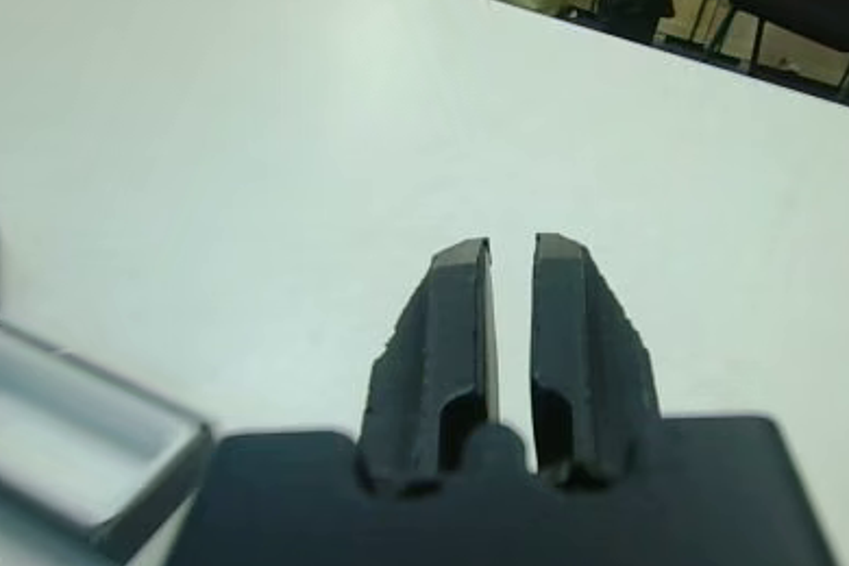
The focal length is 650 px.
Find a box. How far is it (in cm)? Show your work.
Pixel: (35, 432)
Edges: (5, 484), (82, 360)
Size in the image = √((82 - 5)² + (484 - 360)²) = 146 px
True size ≈ 4.9 cm
Distance = focal length × true size / size in the image = 650 × 4.9 / 146 = 21.8 cm
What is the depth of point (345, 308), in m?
0.306
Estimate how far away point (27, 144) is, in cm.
36.7
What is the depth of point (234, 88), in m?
0.447
